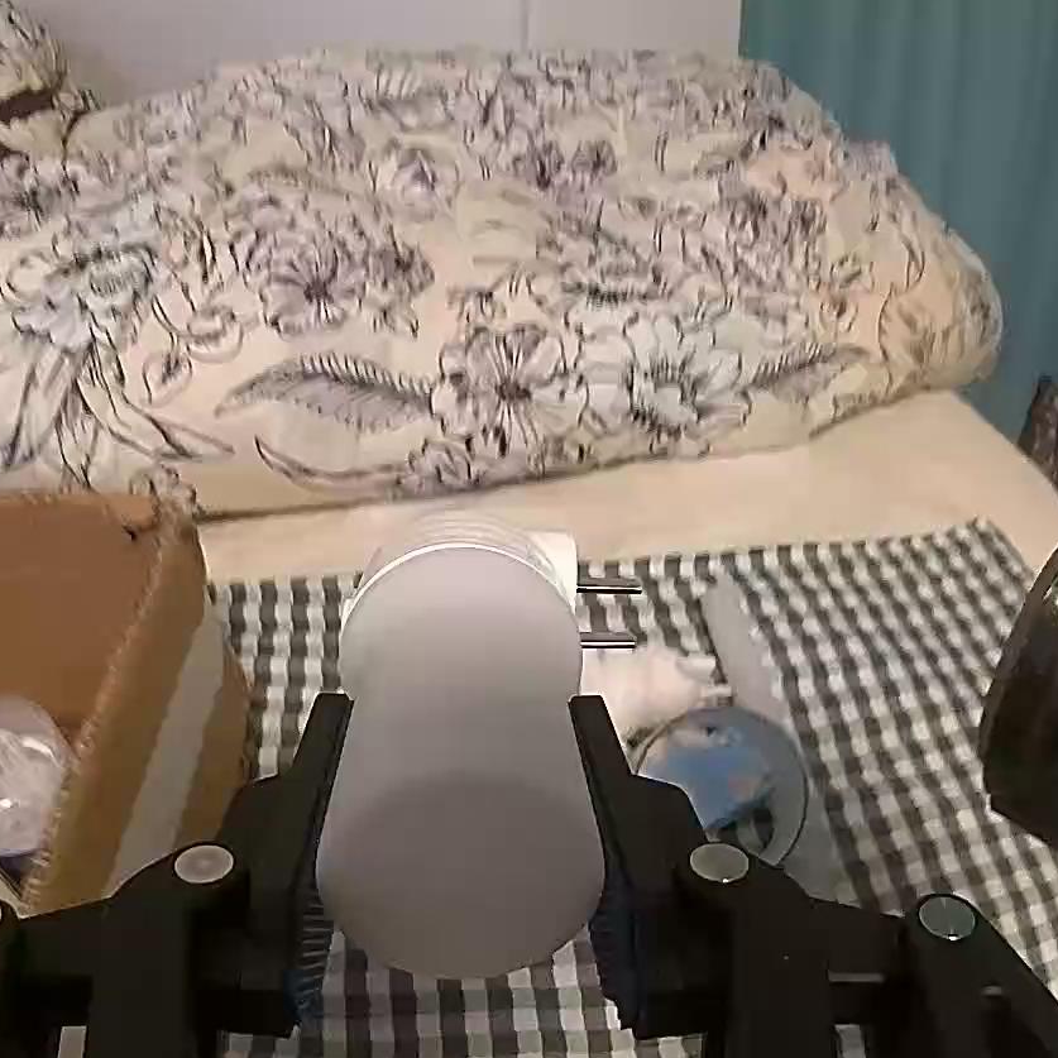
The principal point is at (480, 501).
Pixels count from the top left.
### Give me the signed offset of the white plug-in gadget from the camera along each of the axes x forward, y left, z up, in m.
(0.088, 0.000, -0.027)

